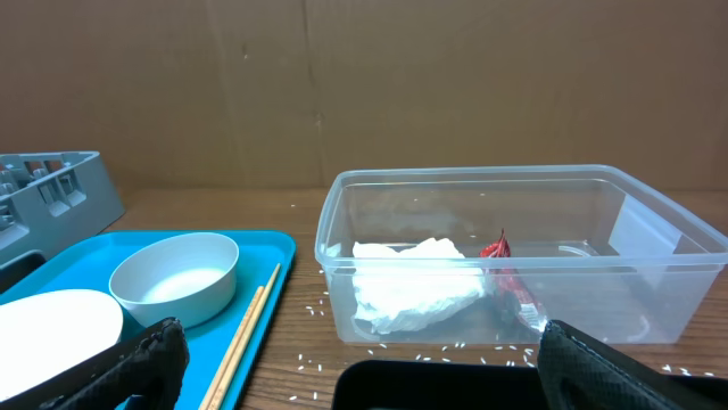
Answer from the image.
sensor-to-white napkin at (415, 286) distance ... 291 mm
the spot at (407, 19) depth (from camera) ... 513 mm
camera range to the spot at (179, 304) ... 325 mm
depth reading for the spot at (16, 105) ... 662 mm
the spot at (446, 113) distance from viewpoint ... 563 mm
the spot at (718, 294) camera depth ... 360 mm
the spot at (646, 358) distance to camera ... 299 mm
true distance the spot at (407, 19) to the white napkin at (415, 286) ... 391 mm
